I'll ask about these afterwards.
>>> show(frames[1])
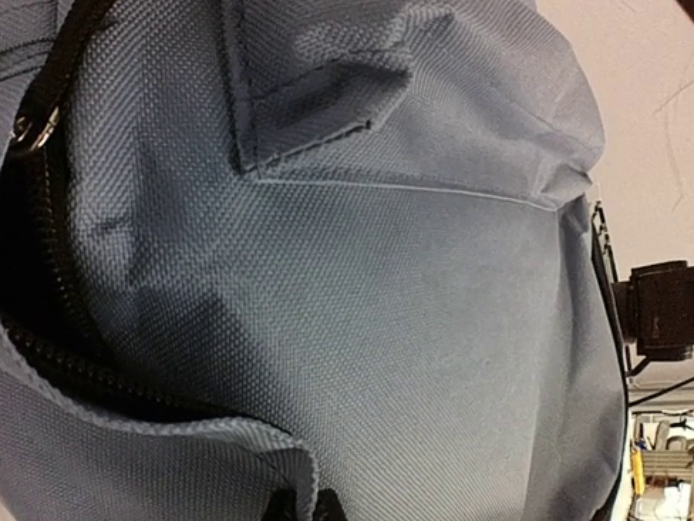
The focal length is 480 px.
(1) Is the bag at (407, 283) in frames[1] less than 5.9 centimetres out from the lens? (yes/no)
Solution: No.
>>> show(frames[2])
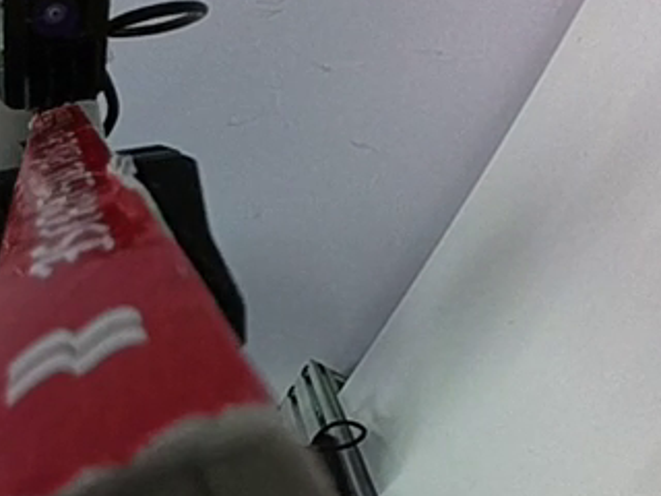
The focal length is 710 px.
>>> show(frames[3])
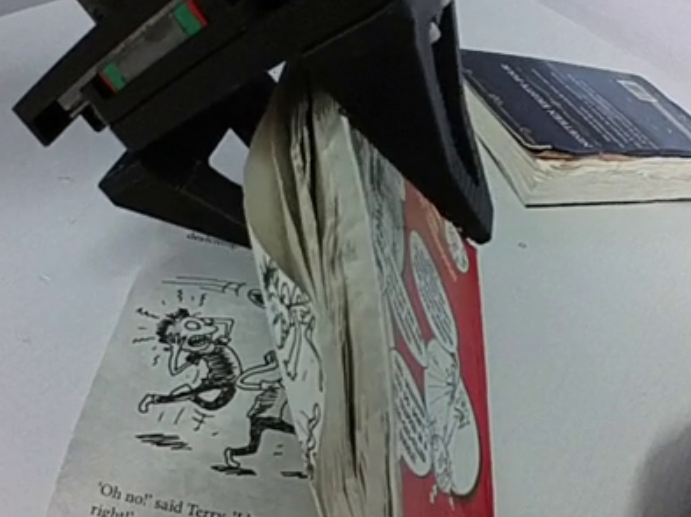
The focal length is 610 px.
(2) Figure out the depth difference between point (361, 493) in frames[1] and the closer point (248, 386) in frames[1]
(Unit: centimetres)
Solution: Approx. 2.2 centimetres.
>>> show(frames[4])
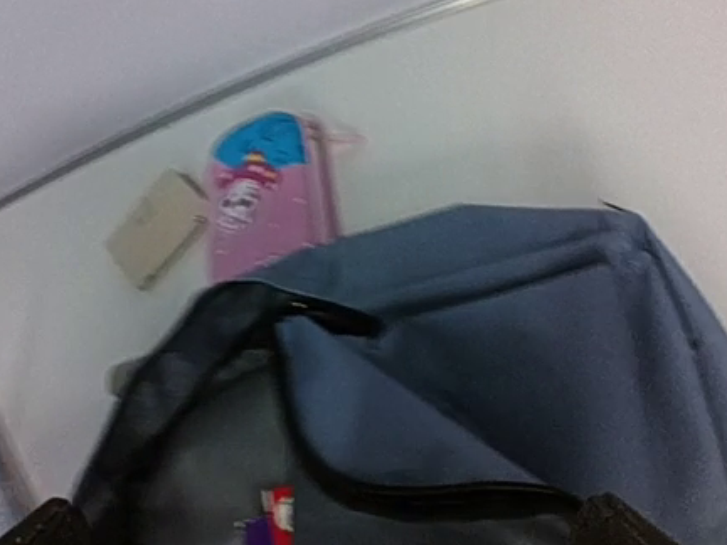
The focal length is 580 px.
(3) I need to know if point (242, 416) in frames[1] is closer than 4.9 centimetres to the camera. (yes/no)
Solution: No.
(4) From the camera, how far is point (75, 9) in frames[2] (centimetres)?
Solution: Approx. 20.6 centimetres.
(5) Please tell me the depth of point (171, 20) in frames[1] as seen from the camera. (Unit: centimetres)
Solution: Approx. 7.6 centimetres.
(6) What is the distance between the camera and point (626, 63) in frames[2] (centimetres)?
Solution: Approx. 55.3 centimetres.
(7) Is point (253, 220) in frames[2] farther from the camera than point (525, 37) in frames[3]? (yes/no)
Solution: Yes.
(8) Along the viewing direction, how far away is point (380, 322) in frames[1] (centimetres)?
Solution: Approx. 11.4 centimetres.
